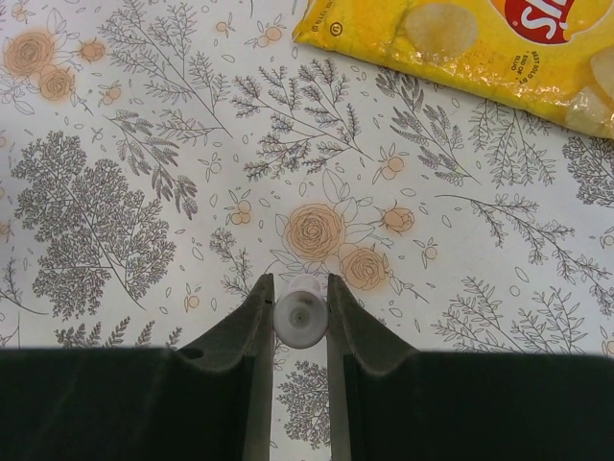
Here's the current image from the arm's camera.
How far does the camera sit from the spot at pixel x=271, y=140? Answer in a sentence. From the viewpoint of this photo, the spot at pixel x=271, y=140 is 10.6 inches away.
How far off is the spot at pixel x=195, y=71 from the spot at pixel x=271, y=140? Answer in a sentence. The spot at pixel x=195, y=71 lies at a distance from the spot at pixel x=271, y=140 of about 3.3 inches.
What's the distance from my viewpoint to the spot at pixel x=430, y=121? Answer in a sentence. The depth of the spot at pixel x=430, y=121 is 10.2 inches.
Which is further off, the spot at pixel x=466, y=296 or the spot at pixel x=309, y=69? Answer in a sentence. Comparing how far the spot at pixel x=466, y=296 and the spot at pixel x=309, y=69 are from the camera, the farther is the spot at pixel x=309, y=69.
